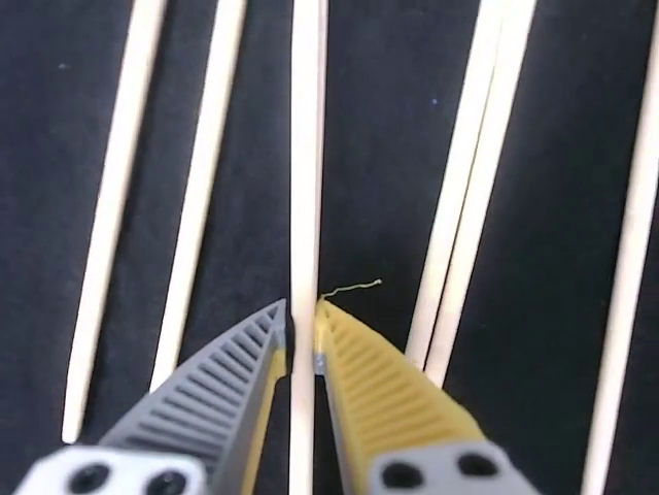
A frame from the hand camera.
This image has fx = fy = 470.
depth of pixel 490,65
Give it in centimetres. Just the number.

10.8

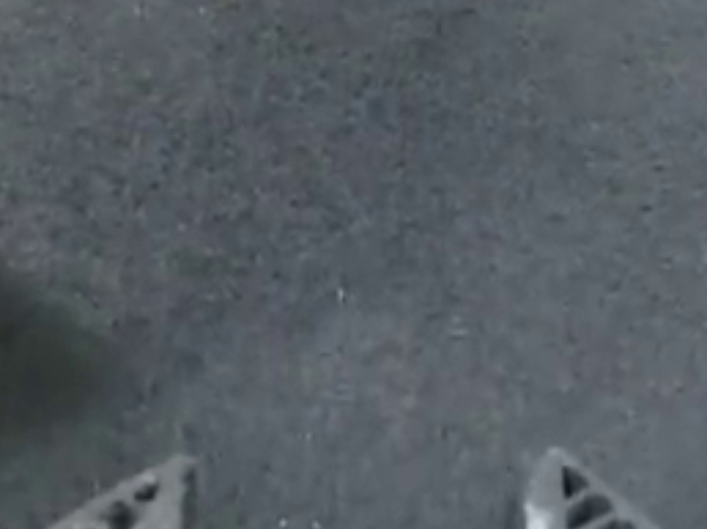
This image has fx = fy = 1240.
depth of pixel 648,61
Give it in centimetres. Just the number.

22.6

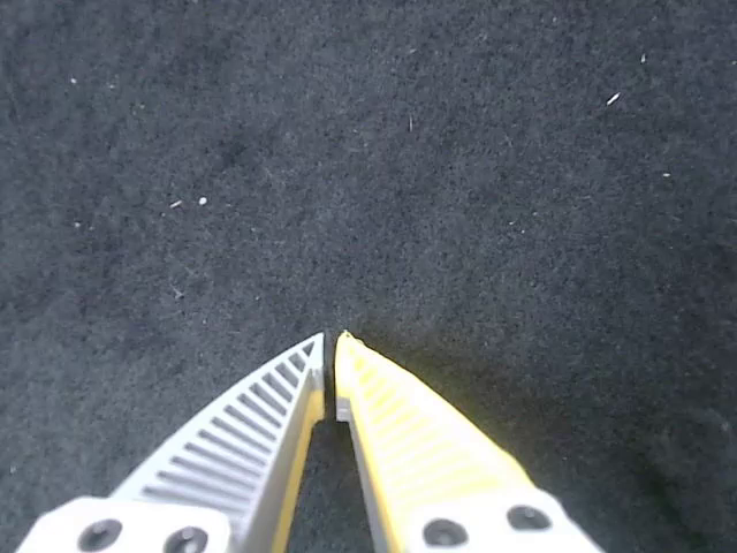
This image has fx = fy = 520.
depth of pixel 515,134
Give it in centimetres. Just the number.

14.0

